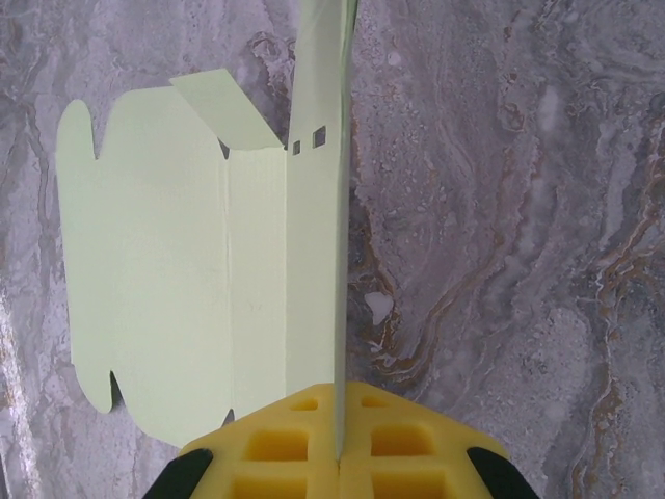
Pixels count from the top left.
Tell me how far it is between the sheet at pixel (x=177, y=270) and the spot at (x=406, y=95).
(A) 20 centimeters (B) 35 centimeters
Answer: (A) 20 centimeters
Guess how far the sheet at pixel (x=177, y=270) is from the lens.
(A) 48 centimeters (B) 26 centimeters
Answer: (B) 26 centimeters
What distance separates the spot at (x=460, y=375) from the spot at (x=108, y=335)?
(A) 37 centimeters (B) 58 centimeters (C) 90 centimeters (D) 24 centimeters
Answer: (D) 24 centimeters
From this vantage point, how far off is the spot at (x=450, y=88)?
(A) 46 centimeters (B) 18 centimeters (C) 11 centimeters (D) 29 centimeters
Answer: (D) 29 centimeters
